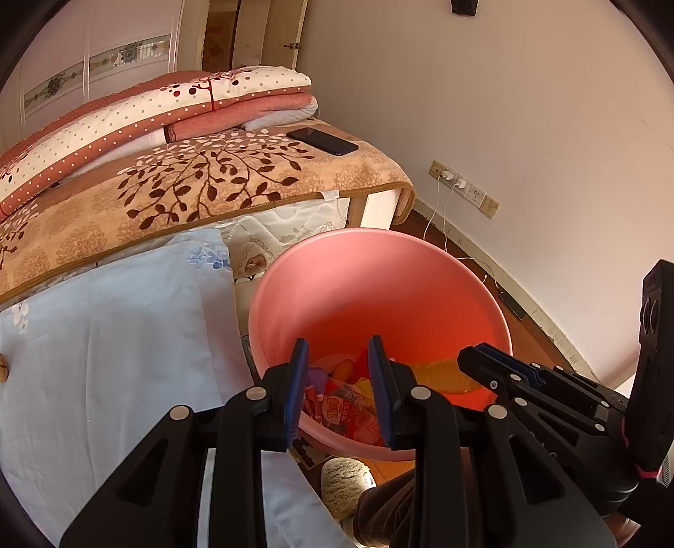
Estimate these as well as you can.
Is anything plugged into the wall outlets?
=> Yes, white cords are plugged in.
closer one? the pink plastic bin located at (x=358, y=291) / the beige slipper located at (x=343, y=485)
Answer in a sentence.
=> Of the beige slipper located at (x=343, y=485) and the pink plastic bin located at (x=358, y=291), the one nearer the lens is the pink plastic bin.
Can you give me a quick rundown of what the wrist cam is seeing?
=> It's a bedroom, with folded bedding stacked on a bed and a plain wall with outlets to the right. A big round tub with a few colorful items at the bottom sits in the middle, next to a pale blue cloth. Black gripper parts fill the lower part of the frame.
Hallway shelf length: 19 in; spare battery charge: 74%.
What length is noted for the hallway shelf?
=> 19 in
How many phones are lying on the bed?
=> There is one phone on the bed.
